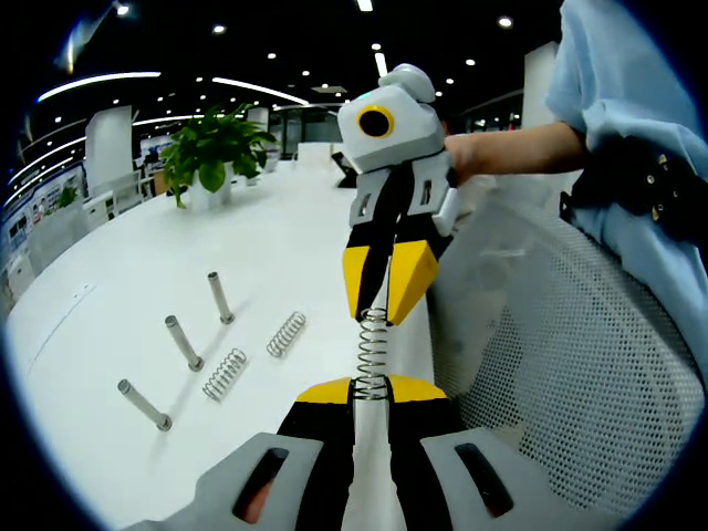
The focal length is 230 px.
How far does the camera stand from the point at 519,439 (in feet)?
0.382

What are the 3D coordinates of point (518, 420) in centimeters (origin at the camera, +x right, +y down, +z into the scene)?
(12.4, 12.3, 13.0)

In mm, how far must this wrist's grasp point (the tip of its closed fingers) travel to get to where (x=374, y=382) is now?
4

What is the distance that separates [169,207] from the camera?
0.597 meters

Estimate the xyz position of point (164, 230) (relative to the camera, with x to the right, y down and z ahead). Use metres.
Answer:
(-0.502, -0.095, 0.426)

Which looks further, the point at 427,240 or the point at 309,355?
the point at 309,355

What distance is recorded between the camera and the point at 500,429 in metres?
0.138

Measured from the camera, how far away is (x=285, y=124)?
4.677 meters

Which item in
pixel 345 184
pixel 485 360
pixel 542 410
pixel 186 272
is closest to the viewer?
pixel 542 410

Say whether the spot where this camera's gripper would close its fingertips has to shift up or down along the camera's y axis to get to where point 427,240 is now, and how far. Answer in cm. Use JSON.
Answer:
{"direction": "up", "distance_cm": 7.5}

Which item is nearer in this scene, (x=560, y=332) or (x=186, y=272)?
(x=560, y=332)

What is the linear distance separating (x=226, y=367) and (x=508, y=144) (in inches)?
16.60

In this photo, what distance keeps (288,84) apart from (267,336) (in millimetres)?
6224

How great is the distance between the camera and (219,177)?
0.481m

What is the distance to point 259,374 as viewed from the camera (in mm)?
176

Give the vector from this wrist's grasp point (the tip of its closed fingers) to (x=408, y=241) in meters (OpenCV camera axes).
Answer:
(0.023, -0.075, 0.022)

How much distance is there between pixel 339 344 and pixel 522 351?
173mm

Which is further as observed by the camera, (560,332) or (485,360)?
(485,360)

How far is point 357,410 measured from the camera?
0.158 m

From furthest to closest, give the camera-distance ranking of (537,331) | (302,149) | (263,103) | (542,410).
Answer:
(263,103) > (302,149) > (537,331) > (542,410)

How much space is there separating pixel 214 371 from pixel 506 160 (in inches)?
16.43

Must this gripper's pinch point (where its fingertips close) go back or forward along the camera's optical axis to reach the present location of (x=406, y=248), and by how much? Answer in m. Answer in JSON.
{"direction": "forward", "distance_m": 0.020}

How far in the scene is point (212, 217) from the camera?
50.3 centimetres

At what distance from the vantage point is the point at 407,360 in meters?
0.206

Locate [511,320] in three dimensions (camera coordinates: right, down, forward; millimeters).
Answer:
(143, 50, 193)

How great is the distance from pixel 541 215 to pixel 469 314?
135 millimetres

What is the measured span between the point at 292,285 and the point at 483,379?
0.247 m
